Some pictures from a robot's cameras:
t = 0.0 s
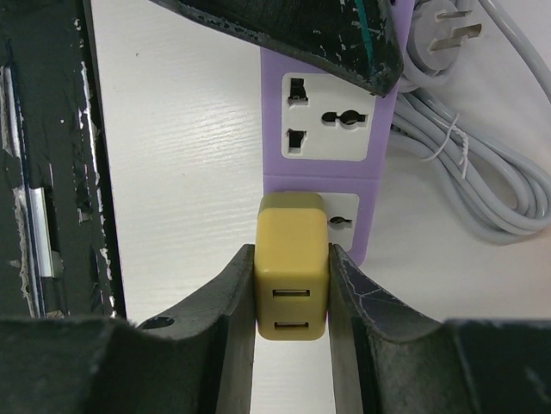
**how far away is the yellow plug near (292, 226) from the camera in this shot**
About 5.2 in.

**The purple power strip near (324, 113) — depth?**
About 5.2 in.

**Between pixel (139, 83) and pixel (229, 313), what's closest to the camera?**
Pixel (229, 313).

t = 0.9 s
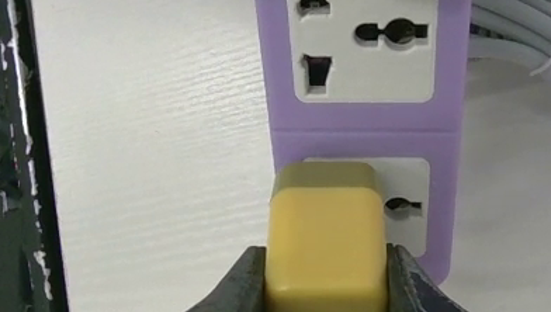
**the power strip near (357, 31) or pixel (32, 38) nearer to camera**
The power strip near (357, 31).

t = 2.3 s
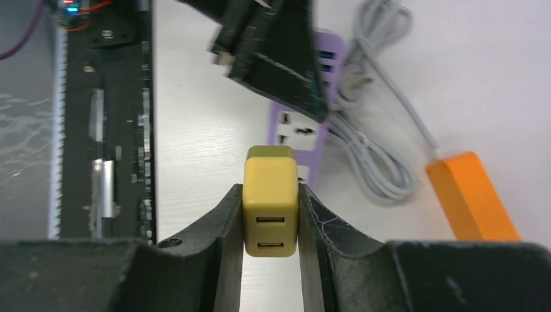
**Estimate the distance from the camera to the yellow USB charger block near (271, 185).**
About 5.0 in.

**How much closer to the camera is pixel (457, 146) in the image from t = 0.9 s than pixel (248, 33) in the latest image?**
1.1 in.

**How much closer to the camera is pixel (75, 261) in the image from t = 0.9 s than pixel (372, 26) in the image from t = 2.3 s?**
2.1 in.

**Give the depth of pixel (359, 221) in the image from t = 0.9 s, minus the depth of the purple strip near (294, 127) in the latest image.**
-3.8 in.

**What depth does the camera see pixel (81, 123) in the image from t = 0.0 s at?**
About 11.6 in.

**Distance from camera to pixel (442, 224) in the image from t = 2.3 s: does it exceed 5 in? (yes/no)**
Yes.

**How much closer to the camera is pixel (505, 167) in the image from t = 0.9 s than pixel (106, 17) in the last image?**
5.2 in.

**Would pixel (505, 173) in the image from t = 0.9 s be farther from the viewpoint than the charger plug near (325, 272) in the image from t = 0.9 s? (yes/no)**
Yes.

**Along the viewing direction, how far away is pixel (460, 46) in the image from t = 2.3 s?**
About 13.4 in.

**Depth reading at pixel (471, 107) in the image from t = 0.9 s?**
About 9.9 in.

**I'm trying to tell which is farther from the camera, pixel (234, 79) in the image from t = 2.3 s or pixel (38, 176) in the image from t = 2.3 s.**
Pixel (38, 176) in the image from t = 2.3 s.

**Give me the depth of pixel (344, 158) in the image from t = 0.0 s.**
About 5.5 in.

